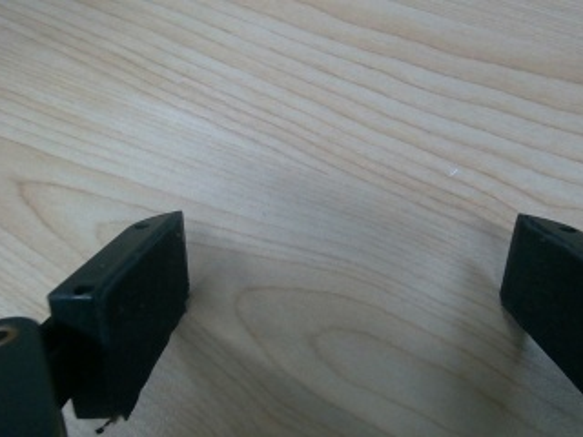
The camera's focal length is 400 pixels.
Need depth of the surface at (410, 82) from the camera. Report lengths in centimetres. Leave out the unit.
13.6
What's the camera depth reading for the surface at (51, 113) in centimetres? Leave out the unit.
13.6
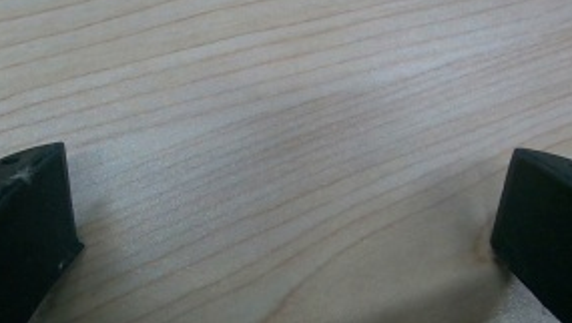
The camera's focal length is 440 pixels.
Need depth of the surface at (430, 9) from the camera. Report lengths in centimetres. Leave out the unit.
12.9
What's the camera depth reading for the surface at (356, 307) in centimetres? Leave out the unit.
9.8
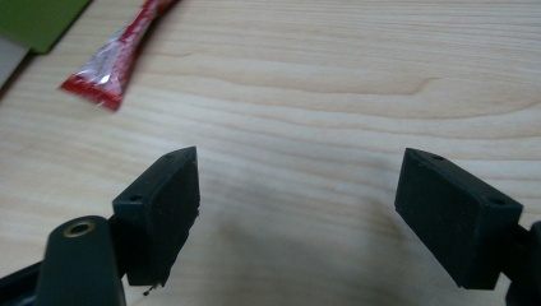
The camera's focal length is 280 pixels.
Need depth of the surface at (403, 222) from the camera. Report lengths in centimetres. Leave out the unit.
11.0
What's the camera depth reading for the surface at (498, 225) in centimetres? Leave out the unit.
6.2
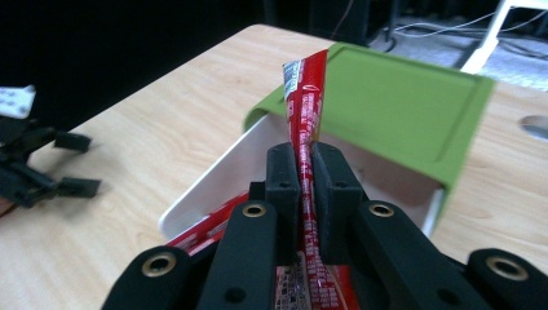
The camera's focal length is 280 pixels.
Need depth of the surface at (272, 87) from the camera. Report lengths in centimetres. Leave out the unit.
45.8
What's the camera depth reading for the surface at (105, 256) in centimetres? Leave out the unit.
28.1
